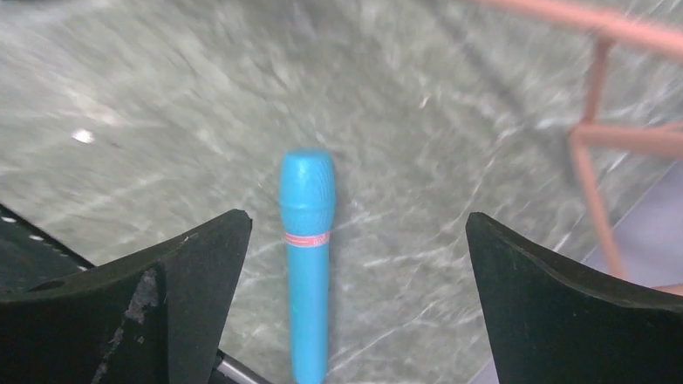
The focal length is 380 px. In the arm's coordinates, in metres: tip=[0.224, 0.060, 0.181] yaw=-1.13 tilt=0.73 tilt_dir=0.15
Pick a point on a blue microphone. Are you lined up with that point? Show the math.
Blue microphone: pixel (307, 172)
Where the gripper would land if lowered straight down: (317, 165)
Error right in the picture: about -0.007 m
Error up in the picture: about -0.005 m
Picture right, in the arm's axes = (cos(yaw), sin(yaw)) = (cos(-1.13), sin(-1.13)) = (0.427, -0.904)
Picture up, in the arm's axes = (-sin(yaw), cos(yaw)) = (0.904, 0.427)
Move = error right * picture right + error up * picture up = -0.007 * (0.427, -0.904) + (-0.005) * (0.904, 0.427) = (-0.008, 0.004) m
Target = tip + move = (0.224, 0.060) + (-0.008, 0.004) = (0.216, 0.064) m
Length of the move = sqrt((-0.008)^2 + 0.004^2) = 0.009 m
Lined up (within 0.02 m)? 0.009 < 0.02, so yes
